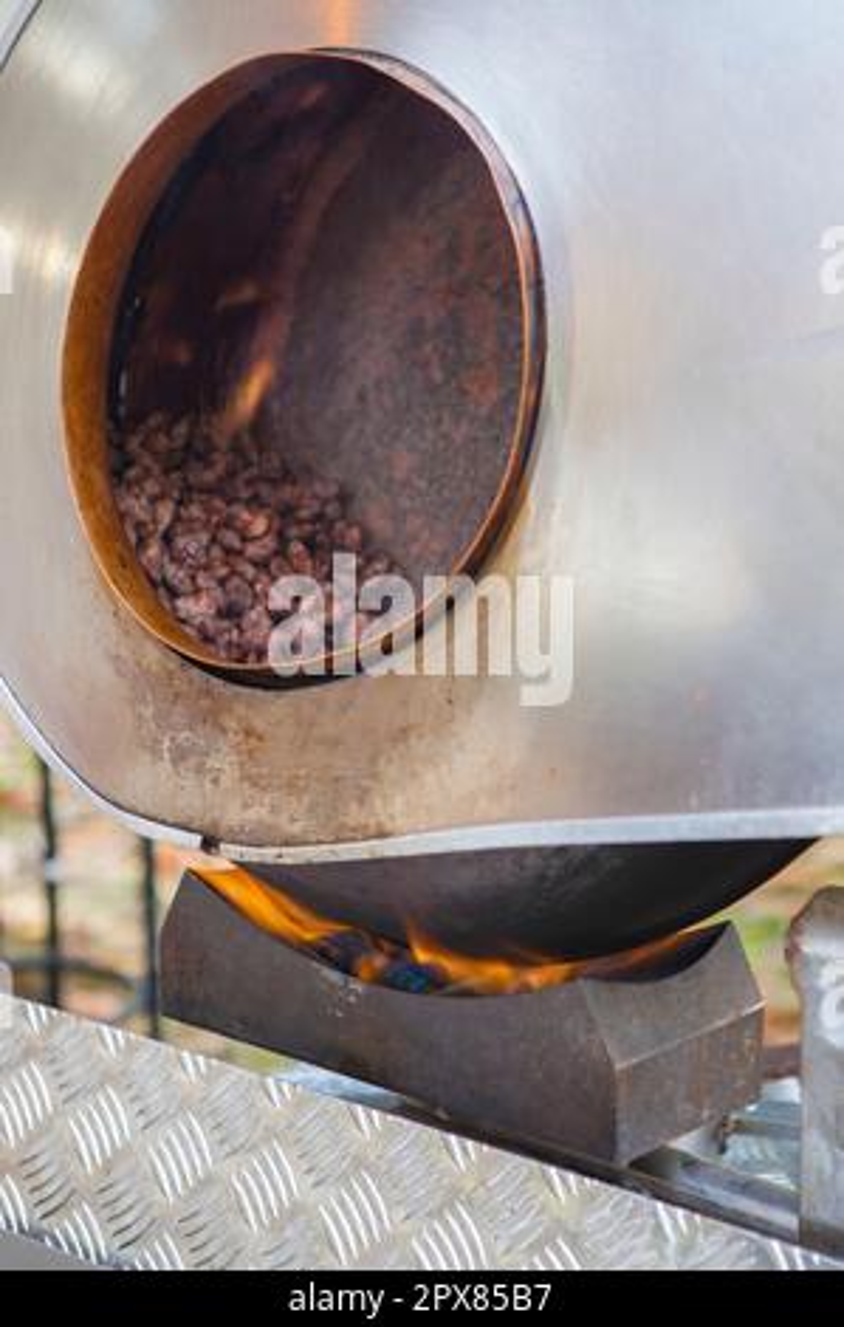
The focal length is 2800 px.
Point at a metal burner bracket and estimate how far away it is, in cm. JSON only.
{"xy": [489, 1046], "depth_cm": 143.5}
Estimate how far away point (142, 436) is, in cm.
149.8
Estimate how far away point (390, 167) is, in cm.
153.3
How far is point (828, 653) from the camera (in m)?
1.205
